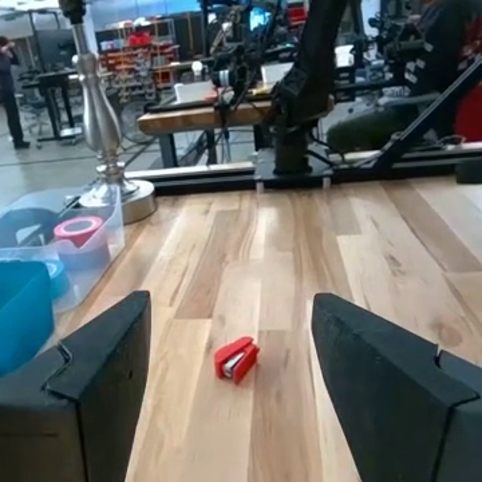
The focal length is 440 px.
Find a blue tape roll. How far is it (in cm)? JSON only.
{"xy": [59, 287], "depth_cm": 45.7}
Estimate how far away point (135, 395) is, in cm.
9.1
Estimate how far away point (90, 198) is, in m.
0.727
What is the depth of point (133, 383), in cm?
8.7
